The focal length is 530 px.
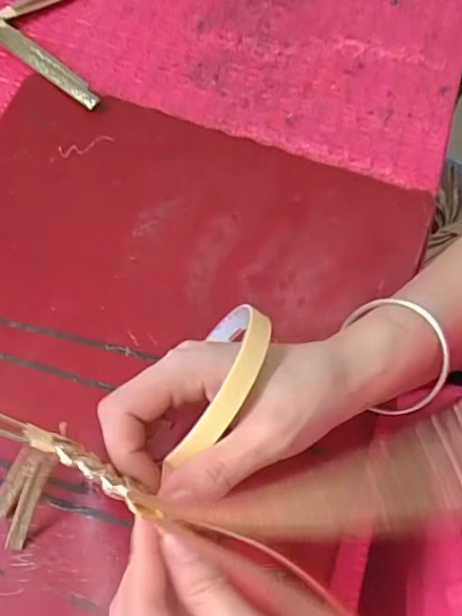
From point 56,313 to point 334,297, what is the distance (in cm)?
18.7

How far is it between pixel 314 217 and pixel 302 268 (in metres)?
0.038

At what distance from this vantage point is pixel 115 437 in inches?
7.55

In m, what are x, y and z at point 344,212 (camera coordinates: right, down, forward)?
(0.074, -0.058, 0.407)

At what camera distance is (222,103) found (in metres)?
0.460

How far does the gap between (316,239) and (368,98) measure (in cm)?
14.9

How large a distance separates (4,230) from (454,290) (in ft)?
0.899

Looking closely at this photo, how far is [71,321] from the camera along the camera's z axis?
33.1 centimetres

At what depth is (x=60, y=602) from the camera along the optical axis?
0.797ft

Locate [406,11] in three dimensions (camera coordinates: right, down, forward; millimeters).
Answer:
(136, -228, 532)

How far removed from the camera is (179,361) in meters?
0.206

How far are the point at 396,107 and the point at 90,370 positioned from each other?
322 mm

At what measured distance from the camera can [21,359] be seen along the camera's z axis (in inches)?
12.32

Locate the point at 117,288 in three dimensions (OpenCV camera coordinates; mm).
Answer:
(-75, -9, 351)

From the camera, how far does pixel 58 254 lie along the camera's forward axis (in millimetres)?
357

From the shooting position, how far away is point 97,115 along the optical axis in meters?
0.415

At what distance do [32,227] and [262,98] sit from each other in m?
0.213

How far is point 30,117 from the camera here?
41.0 cm
